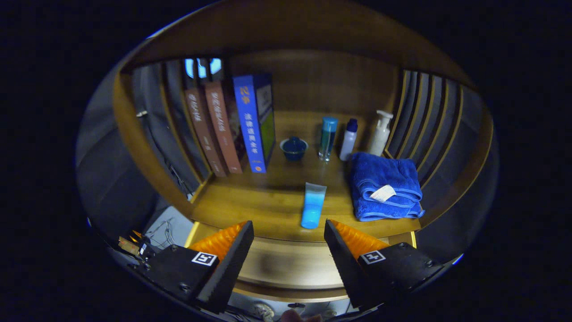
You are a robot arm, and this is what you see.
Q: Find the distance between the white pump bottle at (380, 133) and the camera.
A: 31.4 cm
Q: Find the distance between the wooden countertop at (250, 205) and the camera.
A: 30.5 cm
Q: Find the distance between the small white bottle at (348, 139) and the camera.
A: 36.9 cm
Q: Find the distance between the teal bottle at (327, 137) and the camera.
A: 37.2 cm
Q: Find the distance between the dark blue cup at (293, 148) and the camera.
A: 41.8 cm
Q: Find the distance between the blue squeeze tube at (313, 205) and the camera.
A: 28.7 cm
